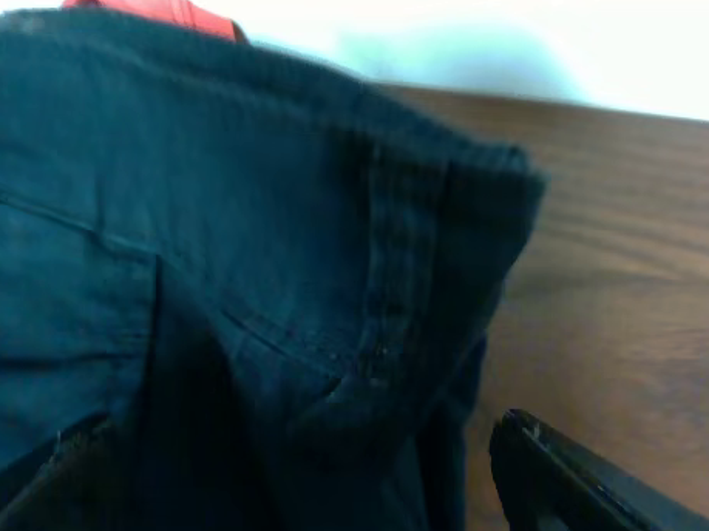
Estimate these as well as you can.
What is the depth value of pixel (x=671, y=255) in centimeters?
17.1 centimeters

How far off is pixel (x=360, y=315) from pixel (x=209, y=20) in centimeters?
14.9 centimeters

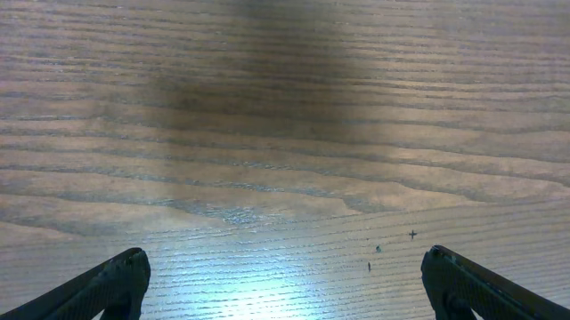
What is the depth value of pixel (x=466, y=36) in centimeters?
21.8 centimeters

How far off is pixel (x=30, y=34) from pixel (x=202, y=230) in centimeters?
15.5 centimeters

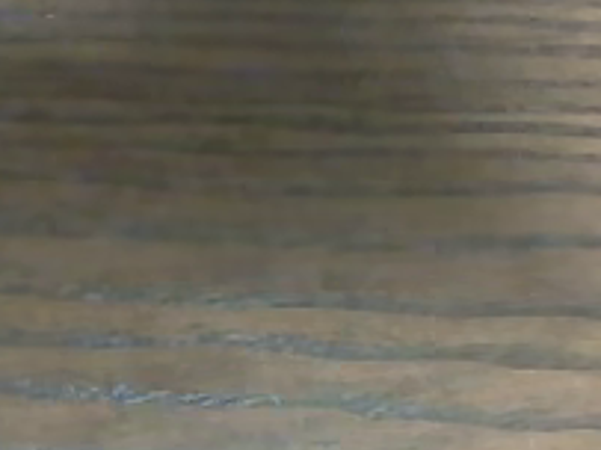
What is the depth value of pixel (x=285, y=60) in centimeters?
21.3 centimeters

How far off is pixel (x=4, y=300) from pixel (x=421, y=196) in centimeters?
9.0 centimeters

